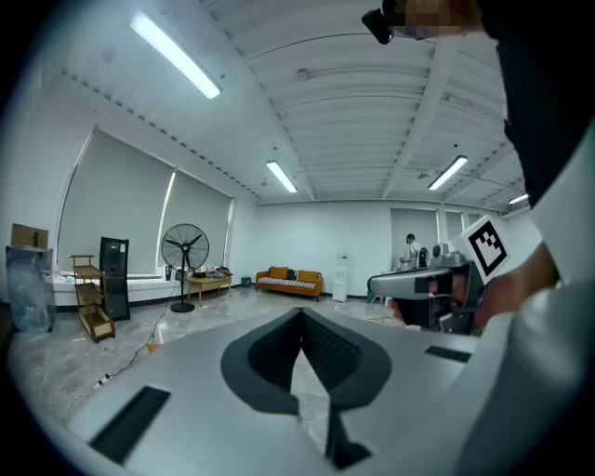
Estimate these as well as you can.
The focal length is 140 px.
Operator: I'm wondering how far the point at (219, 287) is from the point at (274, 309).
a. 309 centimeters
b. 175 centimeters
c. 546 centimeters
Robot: b
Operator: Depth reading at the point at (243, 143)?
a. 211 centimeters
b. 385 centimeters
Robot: a
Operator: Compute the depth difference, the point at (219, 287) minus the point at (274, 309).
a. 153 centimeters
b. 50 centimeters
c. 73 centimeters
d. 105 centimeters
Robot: c
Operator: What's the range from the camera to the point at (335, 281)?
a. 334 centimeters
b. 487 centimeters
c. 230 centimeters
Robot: a
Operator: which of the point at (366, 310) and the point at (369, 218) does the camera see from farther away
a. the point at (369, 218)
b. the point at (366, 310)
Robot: a
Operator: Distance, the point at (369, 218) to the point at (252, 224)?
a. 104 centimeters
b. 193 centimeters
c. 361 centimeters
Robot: c
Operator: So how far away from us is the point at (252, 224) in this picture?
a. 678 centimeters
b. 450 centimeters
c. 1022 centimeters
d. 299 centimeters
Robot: b
